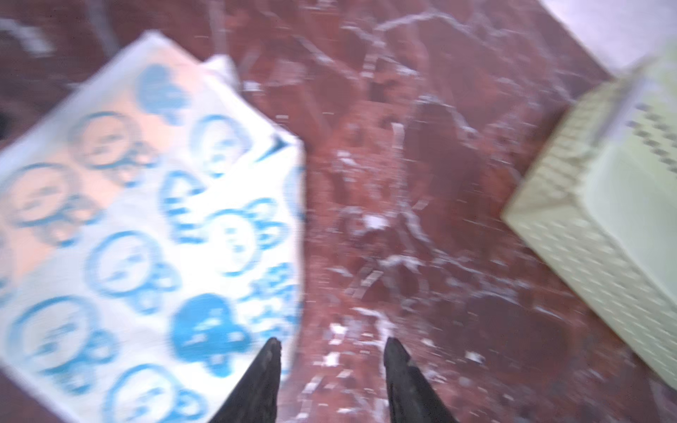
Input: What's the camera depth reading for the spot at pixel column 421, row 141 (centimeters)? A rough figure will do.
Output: approx. 26 cm
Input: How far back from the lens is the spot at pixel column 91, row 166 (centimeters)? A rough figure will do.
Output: approx. 20 cm
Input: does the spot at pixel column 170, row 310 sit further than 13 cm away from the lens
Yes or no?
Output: yes
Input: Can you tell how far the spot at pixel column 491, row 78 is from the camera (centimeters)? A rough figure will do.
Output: approx. 29 cm
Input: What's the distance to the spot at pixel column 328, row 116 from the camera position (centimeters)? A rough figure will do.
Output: approx. 25 cm
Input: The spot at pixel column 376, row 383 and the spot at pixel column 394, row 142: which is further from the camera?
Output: the spot at pixel column 394, row 142
